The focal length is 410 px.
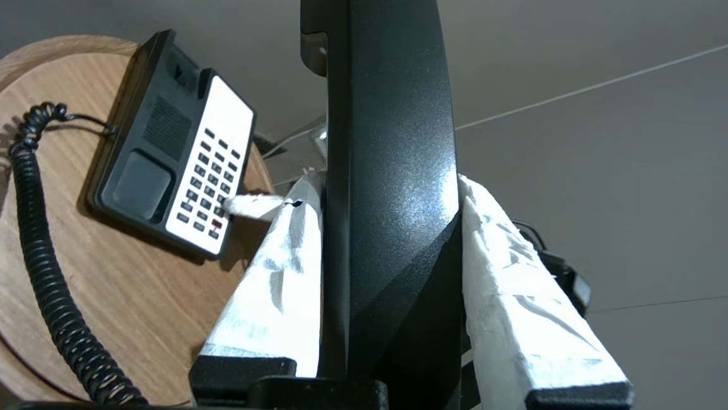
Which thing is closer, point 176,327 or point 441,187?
point 441,187

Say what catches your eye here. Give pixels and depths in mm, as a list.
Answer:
- phone handset (387, 132): 107 mm

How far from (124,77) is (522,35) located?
0.62 meters

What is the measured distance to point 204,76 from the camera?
467 mm

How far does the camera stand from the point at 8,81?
32.4 cm

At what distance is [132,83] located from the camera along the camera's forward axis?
41.2 centimetres

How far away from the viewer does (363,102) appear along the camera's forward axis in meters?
0.11

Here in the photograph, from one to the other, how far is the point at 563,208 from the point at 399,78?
2.939ft

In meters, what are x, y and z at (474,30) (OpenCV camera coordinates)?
(0.184, -0.292, 0.687)

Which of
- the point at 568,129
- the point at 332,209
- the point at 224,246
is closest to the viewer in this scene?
the point at 332,209

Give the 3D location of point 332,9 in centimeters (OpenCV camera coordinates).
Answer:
(-0.9, -5.6, 11.8)

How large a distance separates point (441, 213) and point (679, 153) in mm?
939

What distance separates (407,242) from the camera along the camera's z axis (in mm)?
101

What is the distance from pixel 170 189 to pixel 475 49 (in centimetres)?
58.0

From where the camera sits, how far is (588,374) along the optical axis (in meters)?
0.06

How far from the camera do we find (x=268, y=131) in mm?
940

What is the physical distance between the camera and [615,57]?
823 mm

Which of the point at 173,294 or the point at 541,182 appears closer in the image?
the point at 173,294
